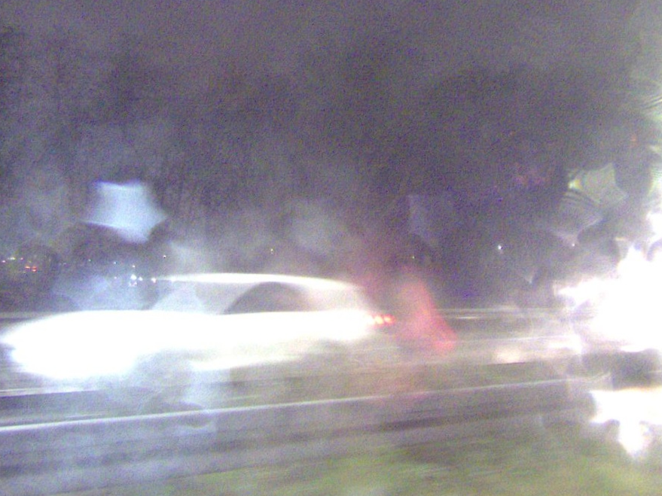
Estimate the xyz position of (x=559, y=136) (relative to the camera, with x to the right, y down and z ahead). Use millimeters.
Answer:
(9940, -4693, 33976)

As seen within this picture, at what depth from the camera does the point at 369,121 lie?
2470 centimetres

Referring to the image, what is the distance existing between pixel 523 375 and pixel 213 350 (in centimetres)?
364

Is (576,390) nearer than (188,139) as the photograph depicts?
Yes

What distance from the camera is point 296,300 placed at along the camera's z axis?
353 inches

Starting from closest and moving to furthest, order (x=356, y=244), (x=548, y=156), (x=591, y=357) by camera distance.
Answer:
1. (x=591, y=357)
2. (x=356, y=244)
3. (x=548, y=156)

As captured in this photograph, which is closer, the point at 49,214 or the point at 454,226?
the point at 49,214

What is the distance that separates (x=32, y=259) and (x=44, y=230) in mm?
1328

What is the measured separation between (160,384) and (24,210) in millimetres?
12486

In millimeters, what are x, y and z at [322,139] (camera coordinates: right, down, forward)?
(-302, -3336, 23972)

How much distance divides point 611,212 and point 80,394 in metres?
33.1

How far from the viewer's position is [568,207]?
33.8 metres

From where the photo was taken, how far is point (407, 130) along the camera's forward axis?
22.9 m

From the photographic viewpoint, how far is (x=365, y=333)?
30.3ft

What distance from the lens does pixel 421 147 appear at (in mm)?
23529

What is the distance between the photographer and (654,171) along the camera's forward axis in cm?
3150

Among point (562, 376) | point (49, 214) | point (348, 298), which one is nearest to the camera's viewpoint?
point (562, 376)

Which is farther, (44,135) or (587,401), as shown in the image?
(44,135)

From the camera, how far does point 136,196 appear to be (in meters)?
20.3

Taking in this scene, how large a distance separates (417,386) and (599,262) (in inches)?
1333

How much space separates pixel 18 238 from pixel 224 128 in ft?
101

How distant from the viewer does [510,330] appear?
70.1ft

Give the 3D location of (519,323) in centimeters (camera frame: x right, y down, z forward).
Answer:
(644, 251, 2635)
